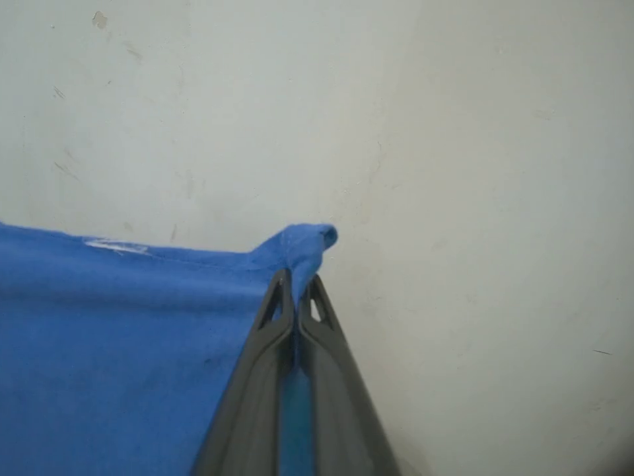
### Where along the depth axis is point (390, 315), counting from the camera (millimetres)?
Around 501 millimetres.

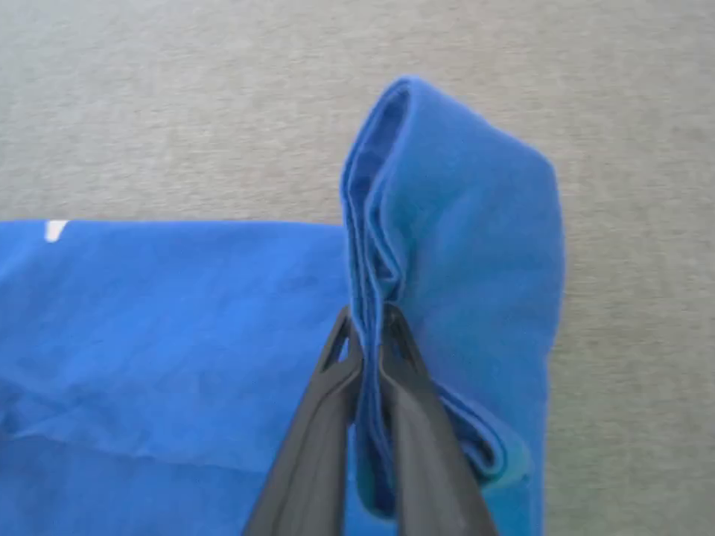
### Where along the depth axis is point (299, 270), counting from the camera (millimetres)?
Around 144 millimetres.

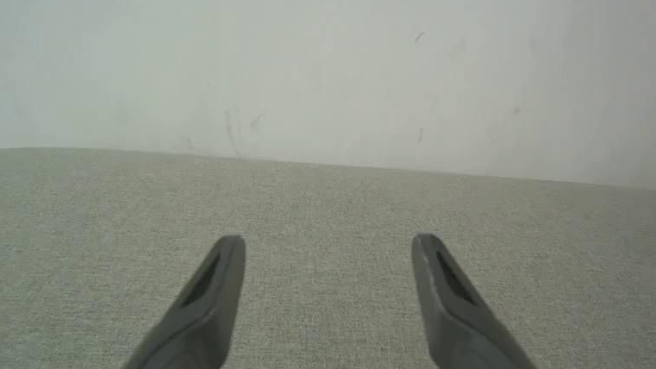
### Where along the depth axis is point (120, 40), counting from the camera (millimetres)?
Around 547 millimetres.

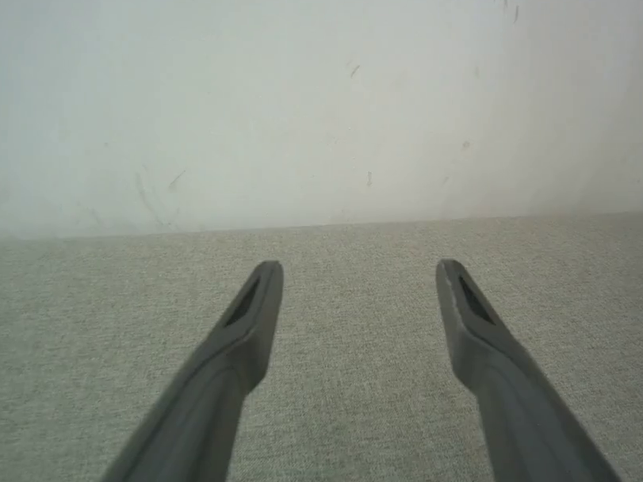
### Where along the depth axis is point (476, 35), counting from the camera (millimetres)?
Around 417 millimetres.

